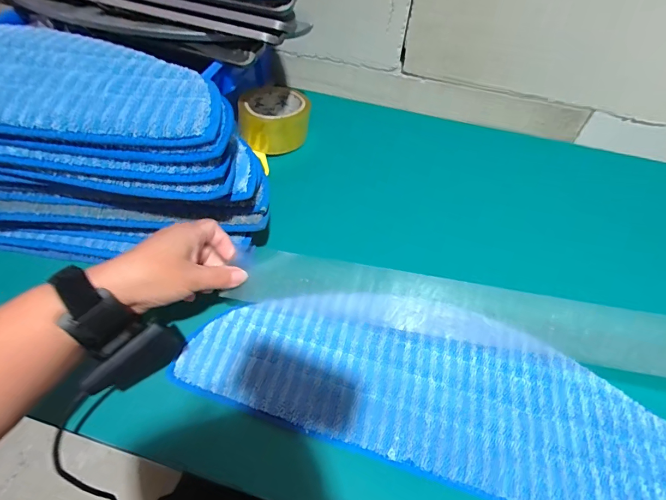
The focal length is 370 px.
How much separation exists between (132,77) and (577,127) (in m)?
0.63

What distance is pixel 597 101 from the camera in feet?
1.87

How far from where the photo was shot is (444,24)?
546 mm

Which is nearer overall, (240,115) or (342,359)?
(342,359)

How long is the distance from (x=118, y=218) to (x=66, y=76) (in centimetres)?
13.5

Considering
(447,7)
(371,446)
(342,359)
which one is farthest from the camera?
(447,7)

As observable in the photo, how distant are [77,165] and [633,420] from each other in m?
0.55

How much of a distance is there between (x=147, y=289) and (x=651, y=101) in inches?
28.02

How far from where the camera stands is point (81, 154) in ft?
1.06

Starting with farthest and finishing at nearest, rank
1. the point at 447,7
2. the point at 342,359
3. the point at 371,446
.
1. the point at 447,7
2. the point at 342,359
3. the point at 371,446

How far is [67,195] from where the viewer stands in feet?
1.24

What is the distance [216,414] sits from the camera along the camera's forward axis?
0.34 meters

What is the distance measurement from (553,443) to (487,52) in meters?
0.53

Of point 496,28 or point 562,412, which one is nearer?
point 562,412

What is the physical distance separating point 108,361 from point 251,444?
0.14 m

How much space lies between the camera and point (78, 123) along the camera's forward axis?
30.3 centimetres

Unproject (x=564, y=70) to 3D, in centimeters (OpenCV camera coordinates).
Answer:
(34.8, -27.0, 55.7)

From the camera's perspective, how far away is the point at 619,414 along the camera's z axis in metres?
0.34

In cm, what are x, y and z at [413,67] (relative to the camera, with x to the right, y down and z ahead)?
(12.9, -29.5, 59.8)

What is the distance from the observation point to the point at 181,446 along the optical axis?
326 mm

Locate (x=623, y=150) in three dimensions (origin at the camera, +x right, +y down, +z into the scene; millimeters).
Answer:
(467, -159, 595)

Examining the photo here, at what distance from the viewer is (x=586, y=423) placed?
33.3 centimetres
